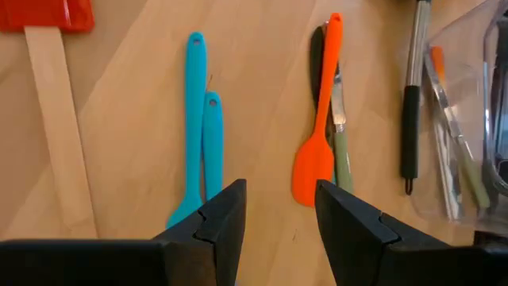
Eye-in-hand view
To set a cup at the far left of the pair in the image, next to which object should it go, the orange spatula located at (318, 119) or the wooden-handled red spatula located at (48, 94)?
the wooden-handled red spatula

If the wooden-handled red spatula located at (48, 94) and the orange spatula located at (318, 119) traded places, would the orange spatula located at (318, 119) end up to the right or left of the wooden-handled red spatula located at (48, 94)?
left

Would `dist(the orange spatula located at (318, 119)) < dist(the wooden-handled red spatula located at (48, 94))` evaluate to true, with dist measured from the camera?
no

